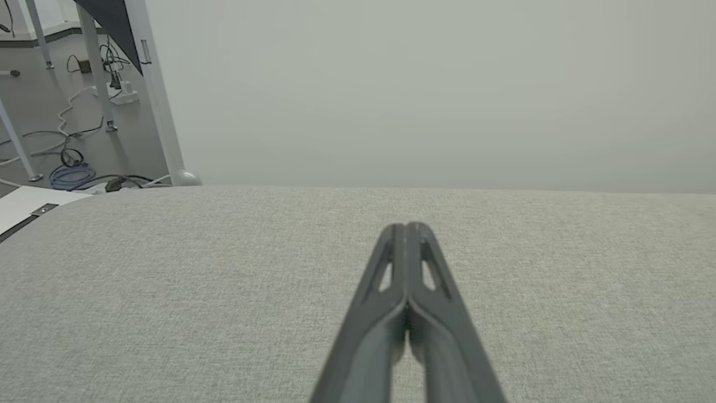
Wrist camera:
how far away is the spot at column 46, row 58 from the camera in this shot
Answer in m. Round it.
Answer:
2.3 metres
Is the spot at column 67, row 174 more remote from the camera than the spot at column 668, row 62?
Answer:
yes
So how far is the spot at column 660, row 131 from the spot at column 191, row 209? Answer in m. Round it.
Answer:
0.7 metres
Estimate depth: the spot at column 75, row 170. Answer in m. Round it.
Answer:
1.3 metres
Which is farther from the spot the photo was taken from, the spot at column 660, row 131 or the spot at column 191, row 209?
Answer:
the spot at column 660, row 131
